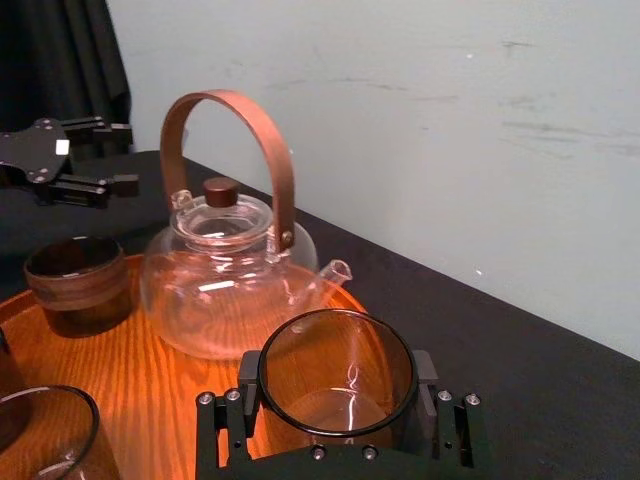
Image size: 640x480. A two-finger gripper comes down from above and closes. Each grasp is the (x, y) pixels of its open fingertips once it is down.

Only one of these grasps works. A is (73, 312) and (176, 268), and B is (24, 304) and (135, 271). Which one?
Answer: B

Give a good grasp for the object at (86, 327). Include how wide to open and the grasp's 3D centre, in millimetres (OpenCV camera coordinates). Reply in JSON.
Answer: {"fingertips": [[19, 303], [140, 271]], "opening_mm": 90, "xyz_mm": [-199, 34, 327]}

